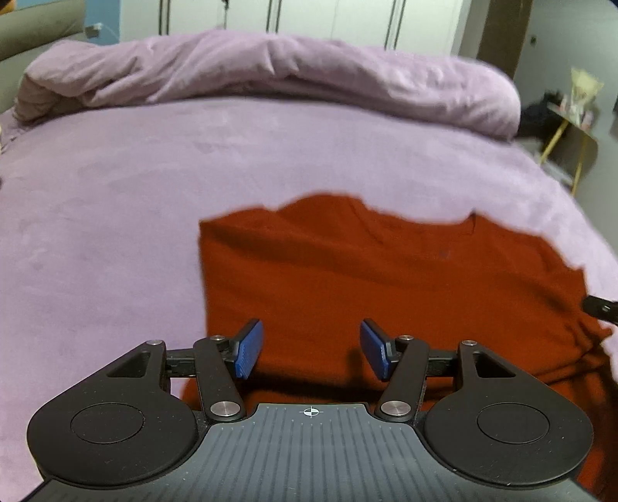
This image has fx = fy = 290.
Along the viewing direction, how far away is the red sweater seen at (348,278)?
Roughly 0.235 m.
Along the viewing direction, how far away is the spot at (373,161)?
Roughly 0.423 m.
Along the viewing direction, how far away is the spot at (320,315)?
Roughly 0.205 m.
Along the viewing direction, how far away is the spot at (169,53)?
Roughly 0.551 m.
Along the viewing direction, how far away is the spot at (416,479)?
Roughly 0.039 m.
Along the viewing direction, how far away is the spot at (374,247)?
Roughly 0.264 m.
